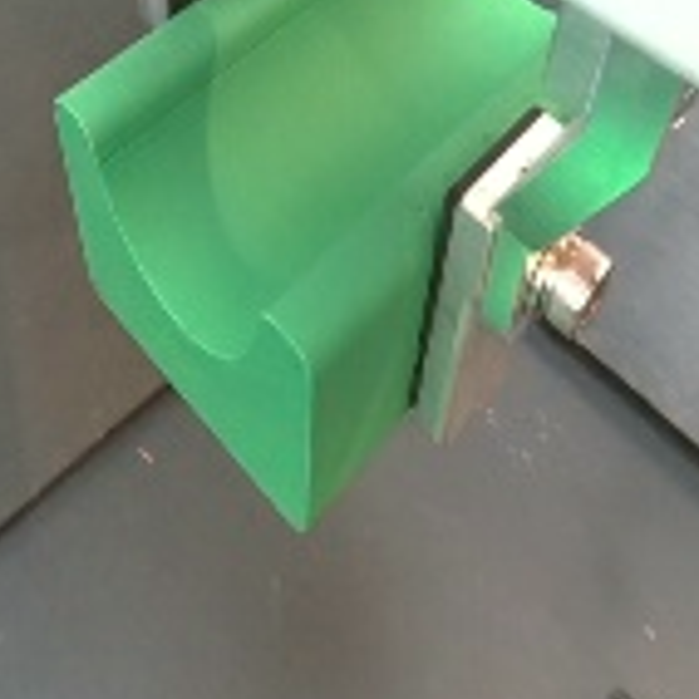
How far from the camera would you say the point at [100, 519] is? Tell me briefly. In camera coordinates, the point at [100, 519] has a depth of 32.1 centimetres.
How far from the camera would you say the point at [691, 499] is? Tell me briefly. In camera coordinates, the point at [691, 499] has a depth of 36.4 centimetres.
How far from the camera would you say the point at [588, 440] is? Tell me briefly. In camera coordinates, the point at [588, 440] has a depth of 37.3 centimetres.
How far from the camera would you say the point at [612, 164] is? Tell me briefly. In camera coordinates, the point at [612, 164] has a depth of 10.6 centimetres.
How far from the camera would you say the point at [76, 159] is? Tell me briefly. In camera coordinates, the point at [76, 159] has a depth of 13.6 centimetres.
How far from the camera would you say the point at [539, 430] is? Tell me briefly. In camera coordinates, the point at [539, 430] has a depth of 37.2 centimetres.
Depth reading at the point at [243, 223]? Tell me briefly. From where the picture was taken, the point at [243, 223] is about 14.0 centimetres away.
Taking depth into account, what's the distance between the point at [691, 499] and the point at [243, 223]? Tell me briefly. distance from the point at [691, 499] to the point at [243, 223] is roughly 29.2 centimetres
